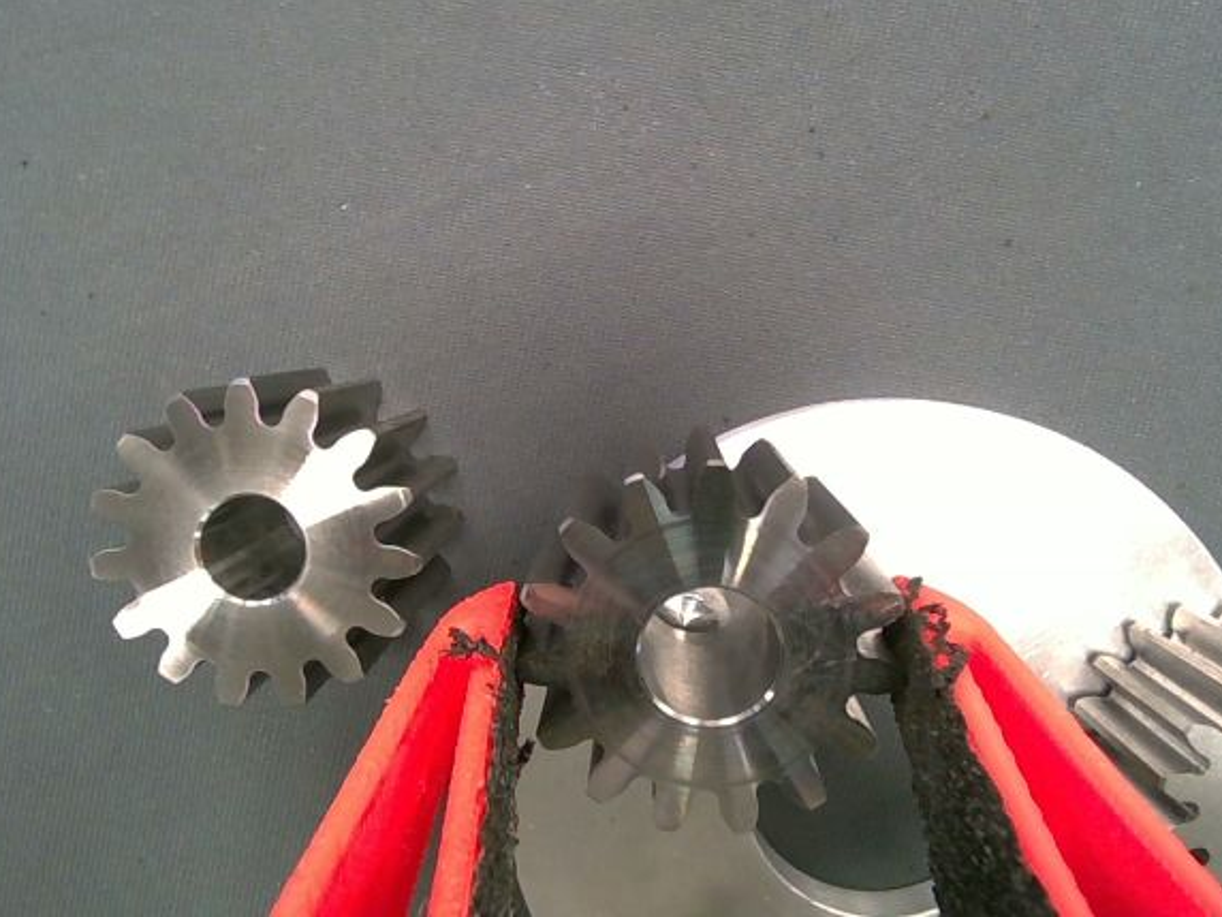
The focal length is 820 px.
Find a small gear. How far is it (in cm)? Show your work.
Location: (272, 511)
Edge pixels: (260, 377), (289, 700)
Apparent size = sqrt((289 - 260)**2 + (700 - 377)**2) = 324 px
Physical size ~ 4.9 cm
Depth = focal length * physical size / apparent size = 820 * 4.9 / 324 = 12.4 cm
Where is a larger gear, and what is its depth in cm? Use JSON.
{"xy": [1199, 715], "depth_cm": 12.0}
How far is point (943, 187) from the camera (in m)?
0.142
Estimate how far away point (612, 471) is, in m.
0.148
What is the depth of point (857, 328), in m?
0.145
